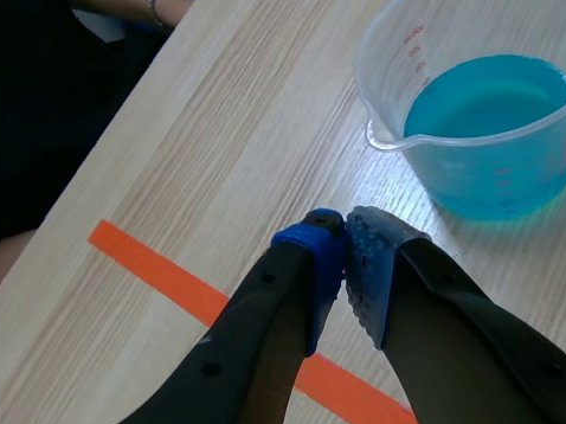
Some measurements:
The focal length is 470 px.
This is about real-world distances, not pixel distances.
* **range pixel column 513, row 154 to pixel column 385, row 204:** 10.0 centimetres
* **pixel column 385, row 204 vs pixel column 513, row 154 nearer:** pixel column 513, row 154
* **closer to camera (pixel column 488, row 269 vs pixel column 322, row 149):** pixel column 488, row 269
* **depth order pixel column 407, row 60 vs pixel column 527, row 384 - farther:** pixel column 407, row 60
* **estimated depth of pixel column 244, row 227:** 29.2 centimetres
